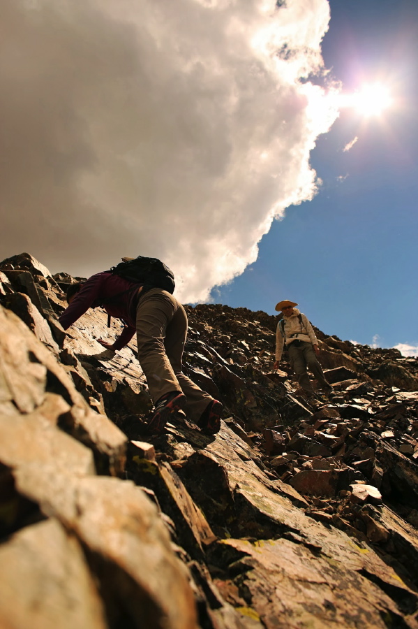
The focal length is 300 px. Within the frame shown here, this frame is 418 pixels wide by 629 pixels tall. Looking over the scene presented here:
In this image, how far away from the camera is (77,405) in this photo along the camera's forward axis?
2.40 m

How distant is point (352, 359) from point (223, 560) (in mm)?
15086

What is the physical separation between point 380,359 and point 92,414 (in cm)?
1946

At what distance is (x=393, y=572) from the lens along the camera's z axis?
2830mm

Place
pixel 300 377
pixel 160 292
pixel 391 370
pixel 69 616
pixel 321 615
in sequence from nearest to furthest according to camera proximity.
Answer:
pixel 69 616 < pixel 321 615 < pixel 160 292 < pixel 300 377 < pixel 391 370

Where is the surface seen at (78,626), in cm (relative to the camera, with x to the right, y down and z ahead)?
(-44, 104, 101)

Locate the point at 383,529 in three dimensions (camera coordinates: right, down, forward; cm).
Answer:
(192, 236, 332)

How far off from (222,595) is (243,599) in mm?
149

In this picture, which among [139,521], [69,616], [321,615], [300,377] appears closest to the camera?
[69,616]

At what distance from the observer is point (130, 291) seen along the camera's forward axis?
15.6 feet

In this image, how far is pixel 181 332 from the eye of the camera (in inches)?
206

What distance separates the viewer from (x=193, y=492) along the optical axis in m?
3.03

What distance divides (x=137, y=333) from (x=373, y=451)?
463 centimetres

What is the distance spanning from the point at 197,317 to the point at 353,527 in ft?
49.6

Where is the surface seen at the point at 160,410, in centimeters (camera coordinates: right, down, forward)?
(-58, 116, 364)

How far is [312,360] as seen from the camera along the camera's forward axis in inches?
396

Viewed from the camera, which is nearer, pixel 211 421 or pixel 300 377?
pixel 211 421

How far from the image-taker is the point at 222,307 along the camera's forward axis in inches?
898

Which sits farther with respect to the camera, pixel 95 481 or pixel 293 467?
pixel 293 467

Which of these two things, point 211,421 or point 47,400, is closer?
point 47,400

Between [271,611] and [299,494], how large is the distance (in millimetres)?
2564

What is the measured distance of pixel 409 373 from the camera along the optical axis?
14062 mm

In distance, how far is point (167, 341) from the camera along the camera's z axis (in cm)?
523
